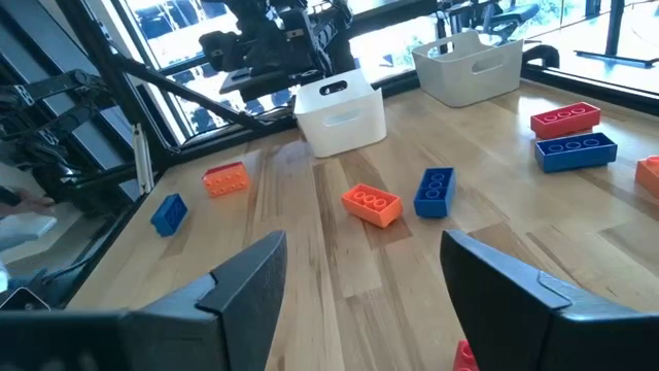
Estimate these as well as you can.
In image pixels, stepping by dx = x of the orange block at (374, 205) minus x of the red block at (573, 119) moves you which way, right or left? left
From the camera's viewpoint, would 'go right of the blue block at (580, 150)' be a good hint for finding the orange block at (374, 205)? no
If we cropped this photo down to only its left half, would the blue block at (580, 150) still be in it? no
